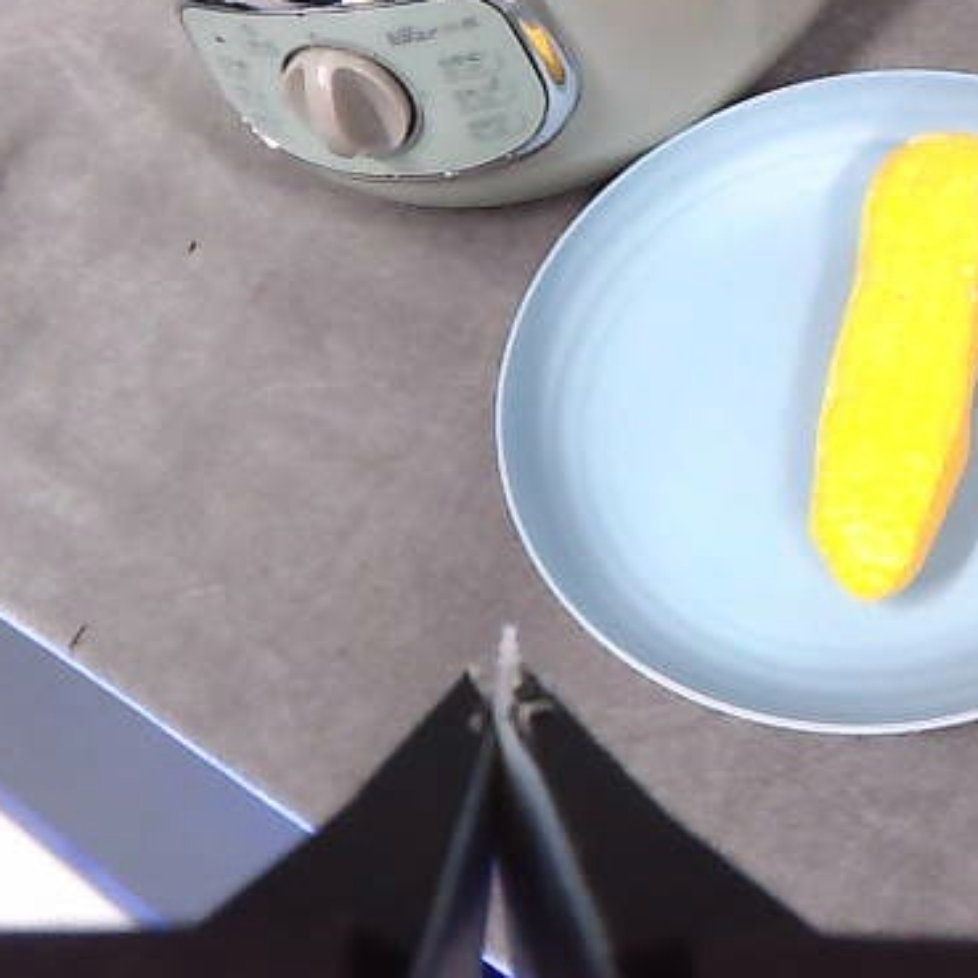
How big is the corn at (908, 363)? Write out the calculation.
Real span ≈ 13.0 cm
Edge pixels: (856, 594), (960, 134)
Span in pixels = √((960 - 856)² + (594 - 134)²) = 472 px
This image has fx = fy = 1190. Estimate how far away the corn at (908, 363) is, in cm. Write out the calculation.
Depth = focal length · real span / span in pixels = 1190 · 13.0 / 472 = 32.8 cm
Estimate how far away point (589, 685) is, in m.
0.339
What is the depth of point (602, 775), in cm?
10.3
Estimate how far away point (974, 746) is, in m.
0.299
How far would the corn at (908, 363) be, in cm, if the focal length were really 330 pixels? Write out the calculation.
Depth = focal length · real span / span in pixels = 330 · 13.0 / 472 = 9.1 cm
